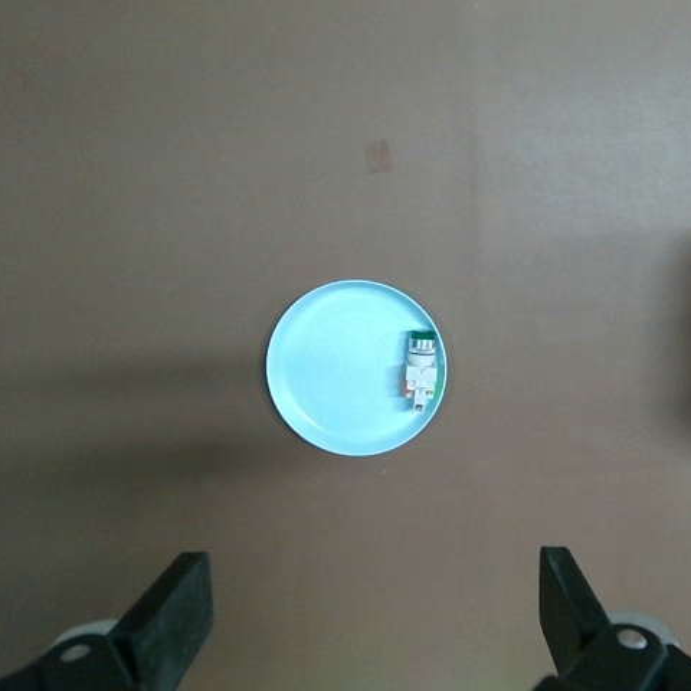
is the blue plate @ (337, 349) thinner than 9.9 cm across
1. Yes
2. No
2.
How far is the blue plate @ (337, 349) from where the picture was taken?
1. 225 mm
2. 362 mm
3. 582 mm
3.
